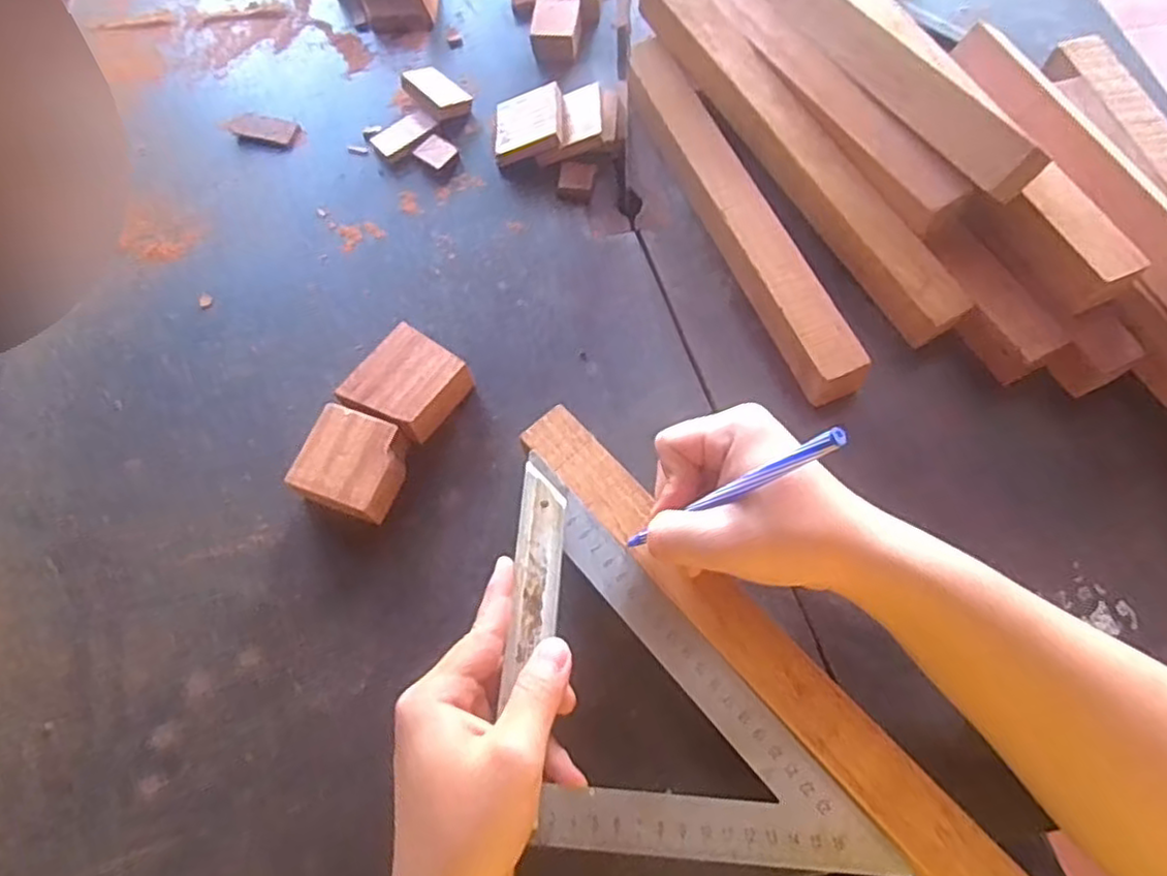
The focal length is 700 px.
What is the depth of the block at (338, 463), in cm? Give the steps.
Opposite edges: (305, 439), (402, 487)
Real size ≈ 6.5 cm
Apparent size = √((402 - 305)² + (487 - 439)²) = 108 px
Depth = focal length · real size / apparent size = 700 · 6.5 / 108 = 42.1 cm
